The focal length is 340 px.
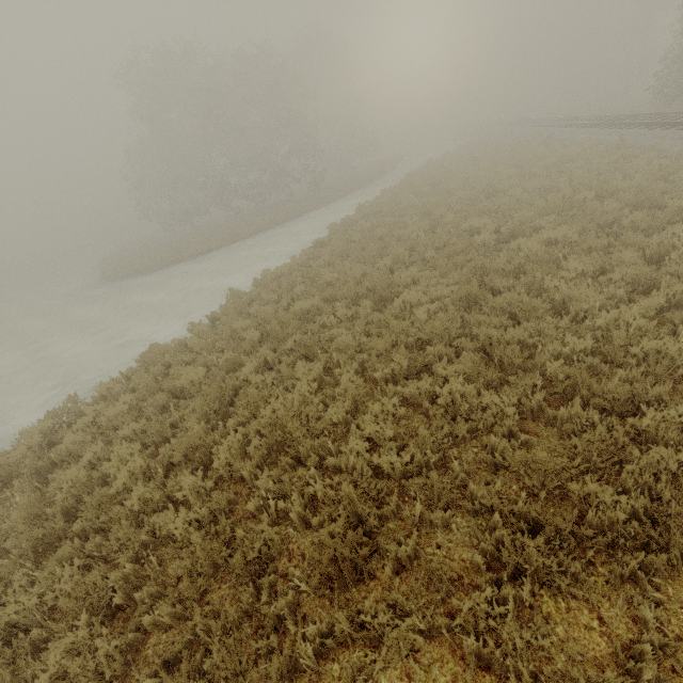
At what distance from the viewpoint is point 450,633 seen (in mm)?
2949

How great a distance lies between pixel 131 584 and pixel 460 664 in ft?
13.1

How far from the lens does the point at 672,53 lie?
63.7 feet

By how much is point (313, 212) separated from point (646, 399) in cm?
2903

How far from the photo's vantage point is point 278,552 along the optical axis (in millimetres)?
4215

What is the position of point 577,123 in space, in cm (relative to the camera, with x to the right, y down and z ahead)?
(1684, -1555, 2433)

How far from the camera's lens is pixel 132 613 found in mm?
4129

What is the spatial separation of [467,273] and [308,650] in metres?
8.03

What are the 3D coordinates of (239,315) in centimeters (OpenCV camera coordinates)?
(-340, -87, 1140)

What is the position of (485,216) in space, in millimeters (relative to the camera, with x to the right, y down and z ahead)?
(5451, -4762, 12969)

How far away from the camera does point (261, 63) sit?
33656mm

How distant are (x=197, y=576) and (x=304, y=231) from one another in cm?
2284

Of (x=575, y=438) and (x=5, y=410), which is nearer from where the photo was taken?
(x=575, y=438)

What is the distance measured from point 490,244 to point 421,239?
2.99 meters

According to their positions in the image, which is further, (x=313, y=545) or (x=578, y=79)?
(x=578, y=79)

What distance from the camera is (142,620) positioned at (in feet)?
12.5

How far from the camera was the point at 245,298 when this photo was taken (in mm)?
12703

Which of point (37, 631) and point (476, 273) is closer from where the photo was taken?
point (37, 631)

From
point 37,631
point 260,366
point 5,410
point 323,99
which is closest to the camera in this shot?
point 37,631

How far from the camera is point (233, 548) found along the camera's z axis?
4.52 metres

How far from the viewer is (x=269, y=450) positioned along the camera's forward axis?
5785 mm

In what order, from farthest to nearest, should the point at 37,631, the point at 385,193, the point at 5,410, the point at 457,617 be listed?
the point at 385,193 > the point at 5,410 > the point at 37,631 > the point at 457,617

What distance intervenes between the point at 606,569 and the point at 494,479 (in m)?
1.29
